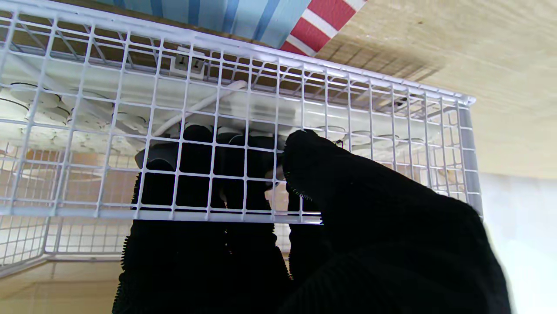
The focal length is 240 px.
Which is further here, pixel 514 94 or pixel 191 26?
pixel 514 94

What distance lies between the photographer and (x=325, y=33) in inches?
5.25

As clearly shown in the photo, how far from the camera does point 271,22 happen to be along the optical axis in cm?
12.5

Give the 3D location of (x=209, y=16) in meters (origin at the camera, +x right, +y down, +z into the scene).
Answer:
(-0.032, -0.073, 0.122)

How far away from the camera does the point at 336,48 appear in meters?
0.146

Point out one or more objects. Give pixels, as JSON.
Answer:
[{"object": "wire drawer", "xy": [374, 114]}, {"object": "keyboard", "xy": [87, 127]}]

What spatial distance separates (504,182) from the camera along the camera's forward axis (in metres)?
0.597

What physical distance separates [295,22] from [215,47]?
4.5 centimetres

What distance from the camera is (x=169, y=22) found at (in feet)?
0.420

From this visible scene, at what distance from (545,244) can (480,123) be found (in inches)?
23.80

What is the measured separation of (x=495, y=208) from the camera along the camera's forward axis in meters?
0.584

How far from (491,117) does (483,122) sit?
0.050 ft

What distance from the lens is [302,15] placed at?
0.121 metres

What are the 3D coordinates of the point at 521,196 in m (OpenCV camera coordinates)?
(0.637, 0.096, 0.593)

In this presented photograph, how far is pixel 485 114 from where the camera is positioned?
23.5 centimetres

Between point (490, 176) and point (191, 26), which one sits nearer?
point (191, 26)
